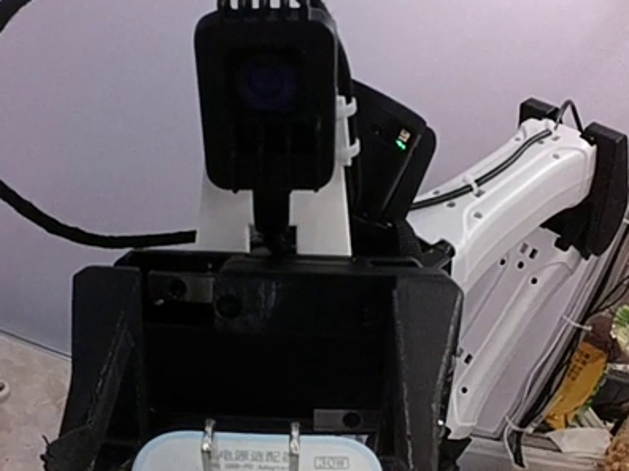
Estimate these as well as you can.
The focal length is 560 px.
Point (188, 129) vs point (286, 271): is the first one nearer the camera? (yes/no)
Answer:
No
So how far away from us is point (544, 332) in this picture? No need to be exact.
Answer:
730 mm
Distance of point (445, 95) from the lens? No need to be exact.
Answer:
617 mm
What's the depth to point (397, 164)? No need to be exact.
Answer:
250 mm
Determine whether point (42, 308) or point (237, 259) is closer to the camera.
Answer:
Point (237, 259)
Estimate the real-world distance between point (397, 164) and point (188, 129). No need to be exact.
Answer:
405 mm
